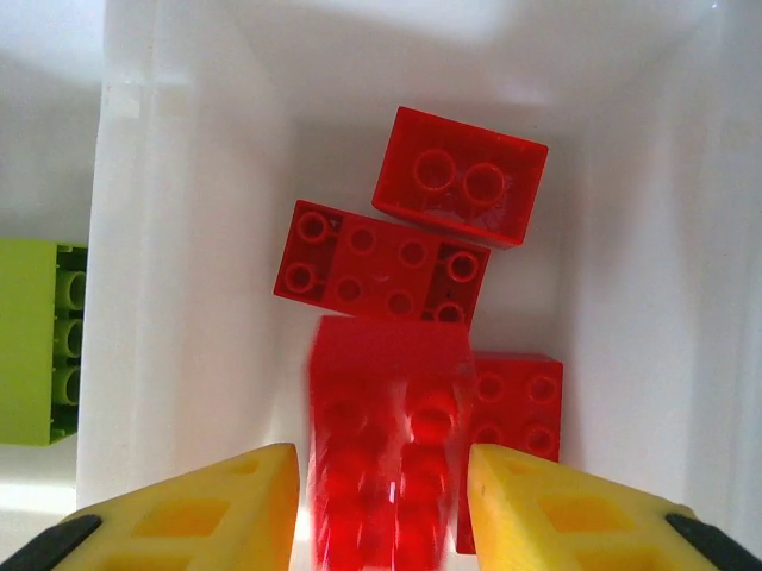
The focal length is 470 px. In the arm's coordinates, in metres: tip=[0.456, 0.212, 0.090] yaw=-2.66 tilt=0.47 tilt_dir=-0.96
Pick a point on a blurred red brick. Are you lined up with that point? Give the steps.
Blurred red brick: pixel (387, 381)
Going straight down, the gripper lands at: (384, 467)
Offset right in the image: about 0.001 m
Offset up in the image: about 0.020 m
Image right, in the arm's axes = (cos(yaw), sin(yaw)) = (cos(-2.66), sin(-2.66)) = (-0.886, -0.463)
Image up, in the arm's axes = (-sin(yaw), cos(yaw)) = (0.463, -0.886)
Move = offset right * image right + offset up * image up = 0.001 * (-0.886, -0.463) + 0.020 * (0.463, -0.886) = (0.008, -0.018) m
New position = tip + move = (0.456, 0.212) + (0.008, -0.018) = (0.464, 0.194) m
Length of the move = sqrt(0.008^2 + (-0.018)^2) = 0.01970 m
Lined up (within 0.02 m)? 0.01970 < 0.02, so yes
